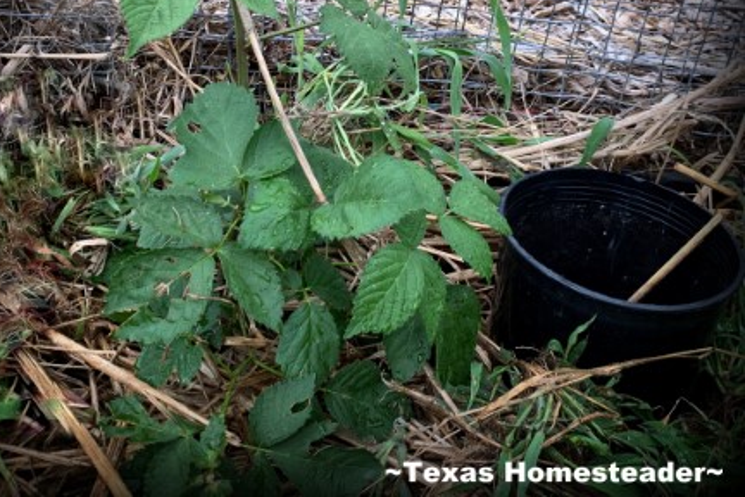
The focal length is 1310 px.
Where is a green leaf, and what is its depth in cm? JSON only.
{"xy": [376, 197], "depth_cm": 88.2}
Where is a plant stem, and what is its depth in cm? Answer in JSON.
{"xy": [244, 14], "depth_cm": 93.3}
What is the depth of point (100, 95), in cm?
129.7
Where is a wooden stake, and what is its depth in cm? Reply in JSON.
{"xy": [676, 257], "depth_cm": 109.4}
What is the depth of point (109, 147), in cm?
122.4
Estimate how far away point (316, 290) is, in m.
0.938
